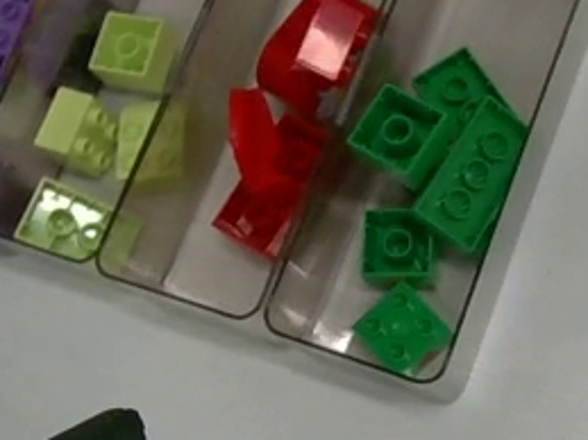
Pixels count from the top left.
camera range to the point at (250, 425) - 408 millimeters
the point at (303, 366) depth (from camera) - 411 millimeters
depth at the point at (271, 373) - 414 millimeters
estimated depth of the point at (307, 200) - 391 millimeters
